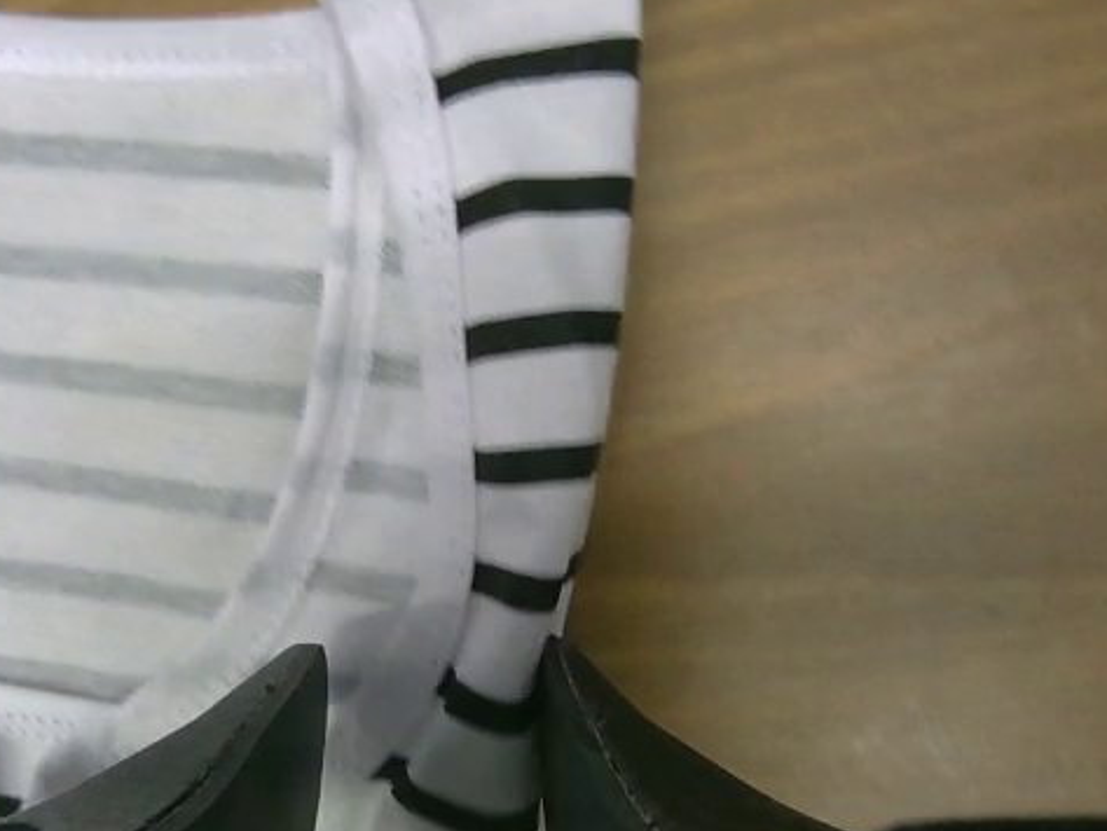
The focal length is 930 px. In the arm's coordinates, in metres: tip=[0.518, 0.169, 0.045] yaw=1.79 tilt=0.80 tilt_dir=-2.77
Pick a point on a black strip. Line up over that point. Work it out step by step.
Black strip: pixel (614, 55)
Where the gripper would land: (434, 656)
Error right in the image ≈ 0.029 m
Error up in the image ≈ 0.091 m
Image right, in the arm's axes = (cos(yaw), sin(yaw)) = (cos(1.79), sin(1.79)) = (-0.217, 0.976)
Image up, in the arm's axes = (-sin(yaw), cos(yaw)) = (-0.976, -0.217)
Move = error right × image right + error up × image up = 0.029 × (-0.217, 0.976) + 0.091 × (-0.976, -0.217) = (-0.095, 0.009) m
Goal = tip + move = (0.518, 0.169) + (-0.095, 0.009) = (0.423, 0.178) m
Length of the move = √((-0.095)² + 0.009²) = 0.095 m
Lined up to begin with (within 0.02 m)? 0.095 ≥ 0.02, so no
